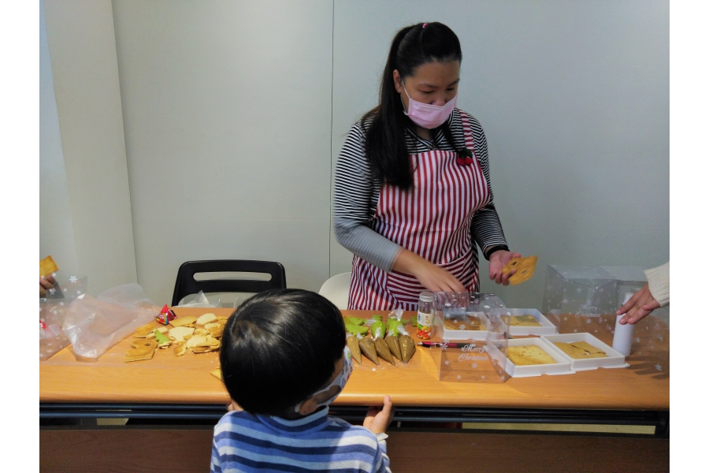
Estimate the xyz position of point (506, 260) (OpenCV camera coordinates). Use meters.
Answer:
(0.58, 0.09, 1.61)

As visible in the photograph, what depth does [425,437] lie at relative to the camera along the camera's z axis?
1.23 meters

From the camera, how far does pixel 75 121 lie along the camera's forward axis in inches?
82.0

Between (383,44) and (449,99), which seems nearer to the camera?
(449,99)

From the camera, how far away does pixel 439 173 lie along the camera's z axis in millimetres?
1593

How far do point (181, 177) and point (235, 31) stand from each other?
0.89 m

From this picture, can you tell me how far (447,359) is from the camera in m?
1.18

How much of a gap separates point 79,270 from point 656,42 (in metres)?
3.31

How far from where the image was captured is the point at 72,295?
4.77 feet

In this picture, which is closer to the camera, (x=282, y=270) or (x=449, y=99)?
(x=449, y=99)

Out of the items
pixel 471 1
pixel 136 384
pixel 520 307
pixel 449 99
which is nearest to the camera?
pixel 136 384

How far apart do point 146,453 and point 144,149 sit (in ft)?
5.87

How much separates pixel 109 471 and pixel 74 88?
1752 mm

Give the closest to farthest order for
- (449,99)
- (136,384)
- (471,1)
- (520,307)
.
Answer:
(136,384) < (449,99) < (471,1) < (520,307)

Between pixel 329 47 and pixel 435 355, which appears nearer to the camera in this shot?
pixel 435 355

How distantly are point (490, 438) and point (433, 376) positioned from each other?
10.7 inches

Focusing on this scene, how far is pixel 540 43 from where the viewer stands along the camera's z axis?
90.7 inches

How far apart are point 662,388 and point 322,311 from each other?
1007mm

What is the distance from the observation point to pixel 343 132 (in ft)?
8.11

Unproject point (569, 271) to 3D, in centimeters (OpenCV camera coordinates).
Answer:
(78, 13, 154)

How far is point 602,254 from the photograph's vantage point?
2582 millimetres

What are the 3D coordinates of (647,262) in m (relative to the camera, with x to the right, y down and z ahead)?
(1.80, 0.16, 2.59)

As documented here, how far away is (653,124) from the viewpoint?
240 cm
